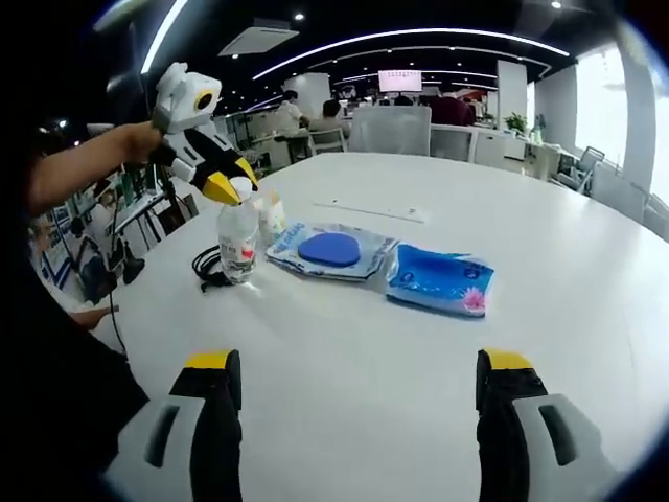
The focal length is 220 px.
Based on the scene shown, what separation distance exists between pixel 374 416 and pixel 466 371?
11.3cm

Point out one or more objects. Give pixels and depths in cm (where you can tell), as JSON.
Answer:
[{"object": "clear plastic bottle", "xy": [237, 245]}, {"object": "black cable", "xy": [209, 267]}, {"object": "white table", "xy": [418, 356], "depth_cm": 22.9}, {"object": "blue pack", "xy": [441, 280], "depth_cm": 27.9}, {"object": "flat socket strip", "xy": [371, 209], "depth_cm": 51.4}]

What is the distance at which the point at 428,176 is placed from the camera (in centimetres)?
69.7

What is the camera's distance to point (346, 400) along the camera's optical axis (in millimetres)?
198

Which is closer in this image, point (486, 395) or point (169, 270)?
point (486, 395)

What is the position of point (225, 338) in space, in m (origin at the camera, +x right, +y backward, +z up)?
(-0.182, -0.264, -0.118)

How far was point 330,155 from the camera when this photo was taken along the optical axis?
3.785 feet

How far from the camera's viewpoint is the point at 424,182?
646mm

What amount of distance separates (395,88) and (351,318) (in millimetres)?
3145

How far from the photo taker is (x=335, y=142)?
2542 millimetres

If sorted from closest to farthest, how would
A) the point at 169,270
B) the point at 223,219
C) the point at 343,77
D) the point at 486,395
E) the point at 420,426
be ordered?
the point at 486,395, the point at 420,426, the point at 223,219, the point at 169,270, the point at 343,77

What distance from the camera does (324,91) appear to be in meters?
4.508

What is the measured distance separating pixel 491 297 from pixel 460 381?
141mm

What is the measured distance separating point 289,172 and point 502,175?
37.05 inches

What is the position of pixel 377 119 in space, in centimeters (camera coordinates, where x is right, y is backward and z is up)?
(13.9, -106.4, 75.5)

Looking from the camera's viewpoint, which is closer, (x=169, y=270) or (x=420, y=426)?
(x=420, y=426)

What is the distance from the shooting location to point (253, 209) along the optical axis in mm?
262

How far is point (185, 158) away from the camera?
0.176 m
